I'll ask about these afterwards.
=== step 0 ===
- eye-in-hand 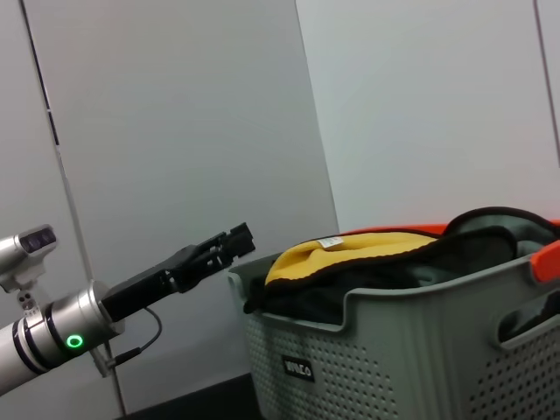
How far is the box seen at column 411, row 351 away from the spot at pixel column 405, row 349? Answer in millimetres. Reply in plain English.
Around 5 millimeters.
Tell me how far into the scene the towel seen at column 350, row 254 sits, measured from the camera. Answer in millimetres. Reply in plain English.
Roughly 518 millimeters.
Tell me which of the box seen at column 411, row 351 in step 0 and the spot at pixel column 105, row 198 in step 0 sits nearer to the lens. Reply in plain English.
The box seen at column 411, row 351 in step 0 is closer.
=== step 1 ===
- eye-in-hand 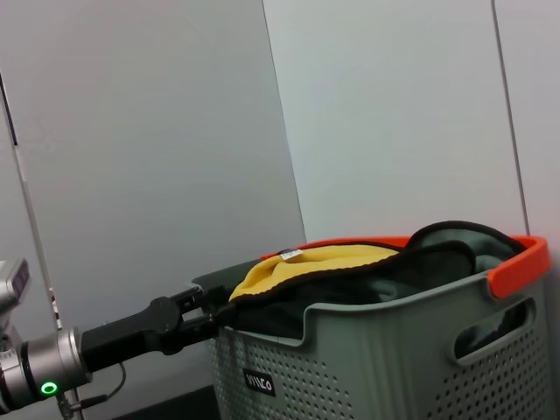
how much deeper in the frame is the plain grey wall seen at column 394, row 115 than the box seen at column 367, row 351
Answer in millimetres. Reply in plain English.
The gap is 280 millimeters.
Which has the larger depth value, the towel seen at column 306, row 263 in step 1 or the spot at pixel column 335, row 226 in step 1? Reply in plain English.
That's the spot at pixel column 335, row 226 in step 1.
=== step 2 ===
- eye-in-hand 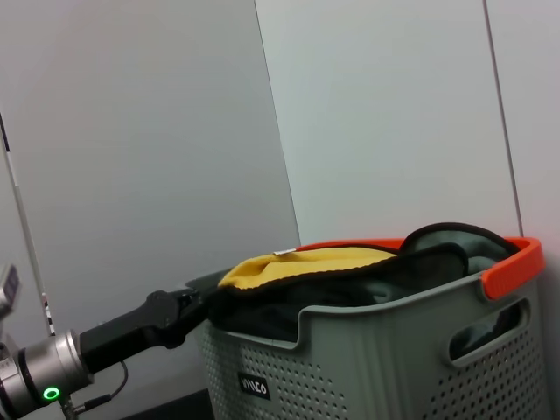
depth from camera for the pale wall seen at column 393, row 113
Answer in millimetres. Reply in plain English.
660 millimeters from the camera.
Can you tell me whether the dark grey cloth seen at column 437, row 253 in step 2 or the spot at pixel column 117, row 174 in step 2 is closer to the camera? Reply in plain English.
The nearer one is the dark grey cloth seen at column 437, row 253 in step 2.
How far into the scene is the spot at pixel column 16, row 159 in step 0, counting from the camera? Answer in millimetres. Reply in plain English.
It's 708 millimeters away.
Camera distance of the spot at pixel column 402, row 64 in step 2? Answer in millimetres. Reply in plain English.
Roughly 633 millimeters.
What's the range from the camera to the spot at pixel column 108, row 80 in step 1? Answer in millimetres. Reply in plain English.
I'd estimate 758 millimeters.
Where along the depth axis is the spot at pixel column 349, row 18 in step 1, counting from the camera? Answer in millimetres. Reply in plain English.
Estimated at 708 millimeters.
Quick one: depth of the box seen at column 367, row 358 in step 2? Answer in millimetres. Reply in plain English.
Maybe 386 millimeters.
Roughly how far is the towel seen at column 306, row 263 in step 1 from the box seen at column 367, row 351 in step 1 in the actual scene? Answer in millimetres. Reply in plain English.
Best guess: 159 millimeters.
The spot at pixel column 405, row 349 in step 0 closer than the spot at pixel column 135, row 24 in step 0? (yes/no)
yes
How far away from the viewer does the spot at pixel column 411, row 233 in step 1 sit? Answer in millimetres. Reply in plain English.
Close to 677 millimeters.
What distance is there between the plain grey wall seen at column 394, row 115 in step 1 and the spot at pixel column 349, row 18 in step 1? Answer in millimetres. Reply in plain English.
~149 millimeters
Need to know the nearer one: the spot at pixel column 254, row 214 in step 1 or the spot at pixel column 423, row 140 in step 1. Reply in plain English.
The spot at pixel column 423, row 140 in step 1 is in front.
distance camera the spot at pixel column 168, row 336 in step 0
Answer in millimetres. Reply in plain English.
The depth is 776 millimeters.
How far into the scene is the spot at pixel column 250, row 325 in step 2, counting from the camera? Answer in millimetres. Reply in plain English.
About 495 millimeters.
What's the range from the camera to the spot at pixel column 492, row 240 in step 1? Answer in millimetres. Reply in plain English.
Roughly 536 millimeters.
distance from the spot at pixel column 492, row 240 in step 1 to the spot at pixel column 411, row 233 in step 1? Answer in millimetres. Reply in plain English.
It comes to 148 millimeters.
